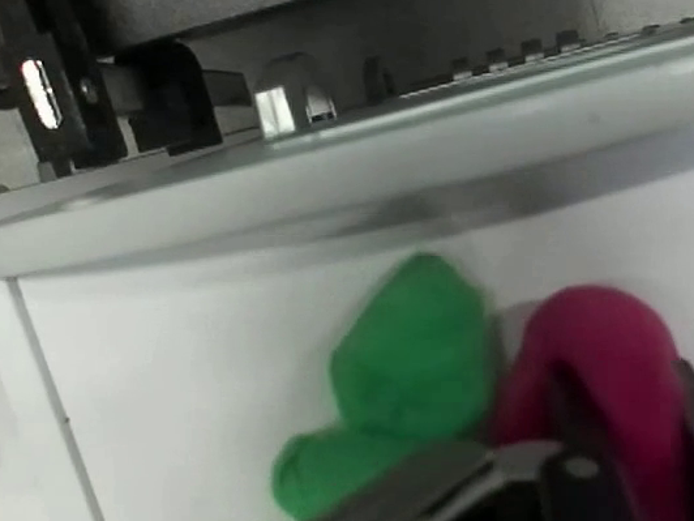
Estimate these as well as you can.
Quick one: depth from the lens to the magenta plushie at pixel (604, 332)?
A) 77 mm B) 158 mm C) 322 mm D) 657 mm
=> B)
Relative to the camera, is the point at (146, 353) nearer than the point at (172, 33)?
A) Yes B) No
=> A)
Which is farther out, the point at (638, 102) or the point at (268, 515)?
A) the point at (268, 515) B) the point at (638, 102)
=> A)
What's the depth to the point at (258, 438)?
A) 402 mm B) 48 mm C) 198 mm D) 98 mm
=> C)
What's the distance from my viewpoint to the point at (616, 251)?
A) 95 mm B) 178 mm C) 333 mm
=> B)
